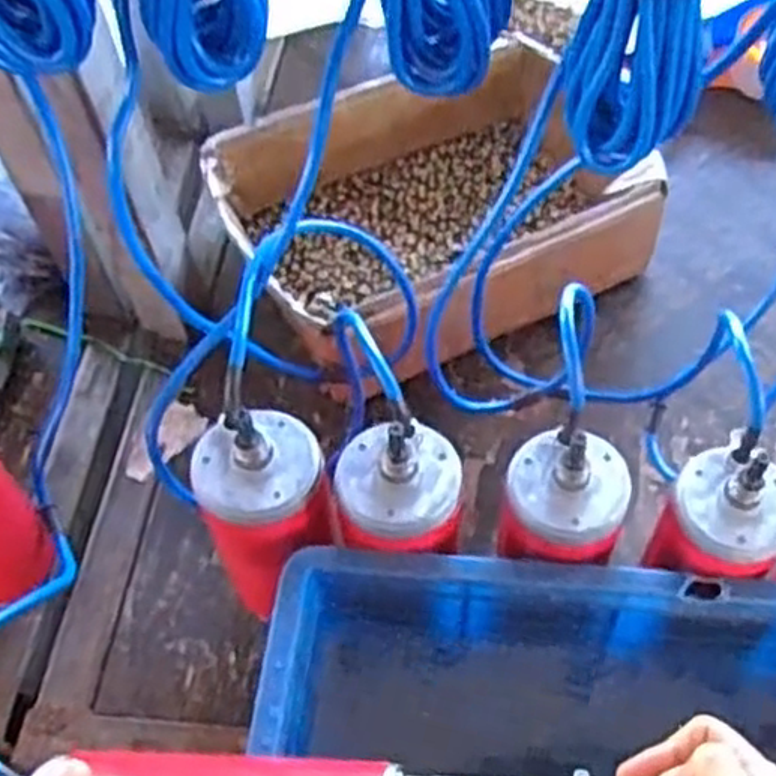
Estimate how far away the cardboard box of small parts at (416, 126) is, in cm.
83.7
